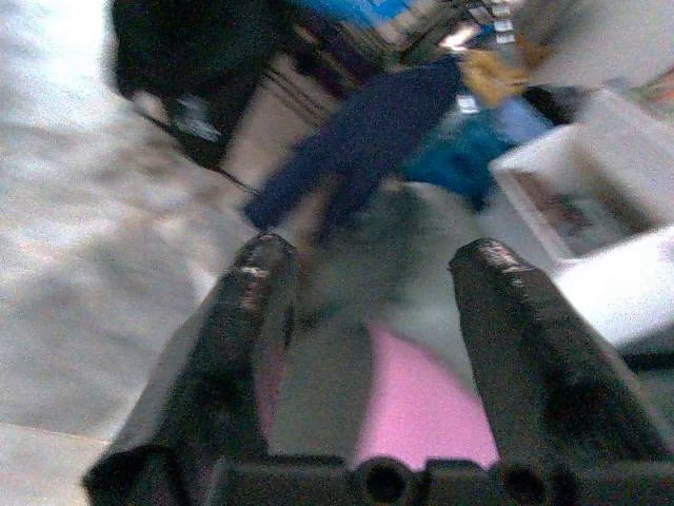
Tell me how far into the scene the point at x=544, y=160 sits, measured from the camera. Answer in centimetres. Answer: 96.2cm
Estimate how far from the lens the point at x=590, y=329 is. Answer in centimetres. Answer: 6.5cm
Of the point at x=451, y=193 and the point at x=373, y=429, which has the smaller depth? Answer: the point at x=373, y=429
